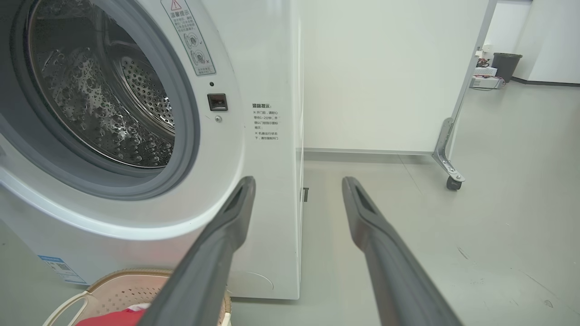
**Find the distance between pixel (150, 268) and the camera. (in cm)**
41.3 centimetres, roughly.

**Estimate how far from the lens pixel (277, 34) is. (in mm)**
Roughly 200 millimetres from the viewpoint.

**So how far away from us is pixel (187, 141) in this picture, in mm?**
Its depth is about 279 millimetres.

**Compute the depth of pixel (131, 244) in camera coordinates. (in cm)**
37.6 centimetres or so.

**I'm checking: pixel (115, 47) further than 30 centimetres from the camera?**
Yes.

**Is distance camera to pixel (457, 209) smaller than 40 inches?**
Yes.

